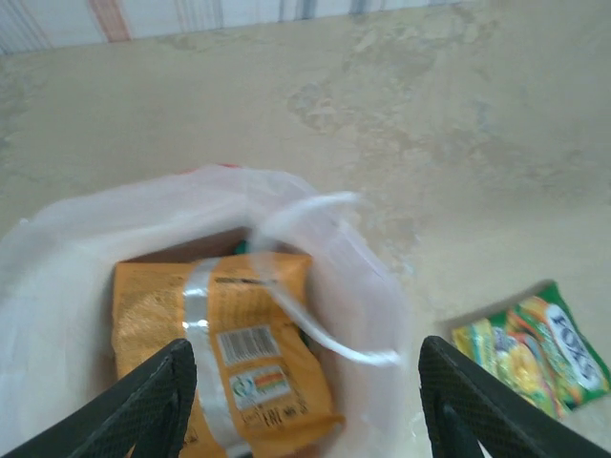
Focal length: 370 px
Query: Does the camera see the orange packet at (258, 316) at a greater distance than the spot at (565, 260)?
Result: No
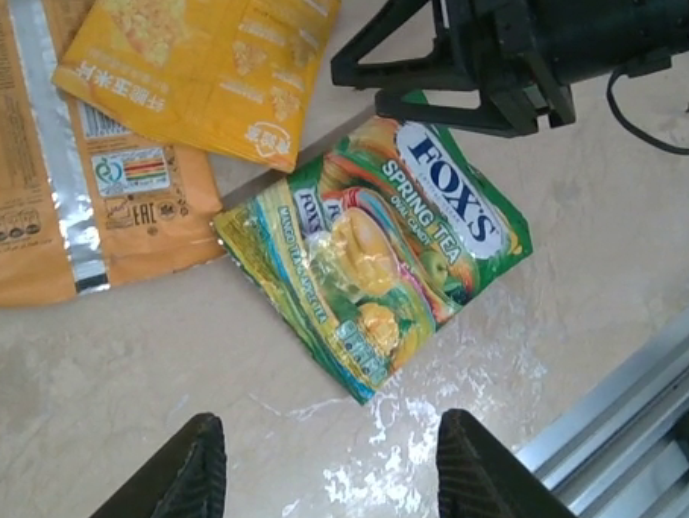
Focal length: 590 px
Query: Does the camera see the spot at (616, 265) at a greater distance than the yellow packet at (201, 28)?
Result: Yes
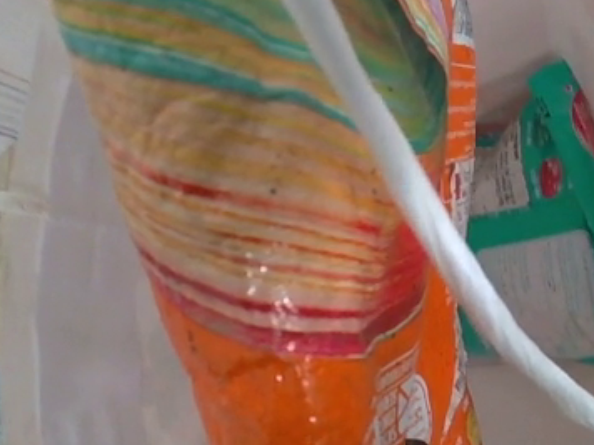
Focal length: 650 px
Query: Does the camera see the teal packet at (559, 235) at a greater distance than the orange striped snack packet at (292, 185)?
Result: Yes
